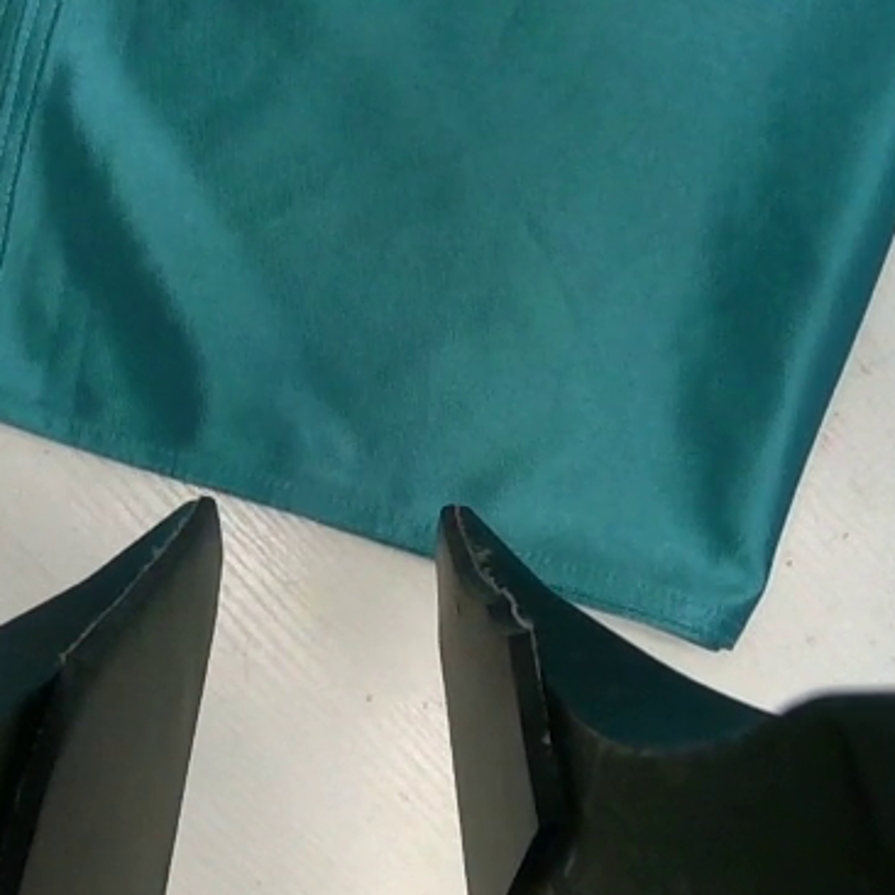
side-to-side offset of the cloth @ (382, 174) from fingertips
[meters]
Right: 0.010m.
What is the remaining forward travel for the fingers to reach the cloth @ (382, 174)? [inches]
5.2in.
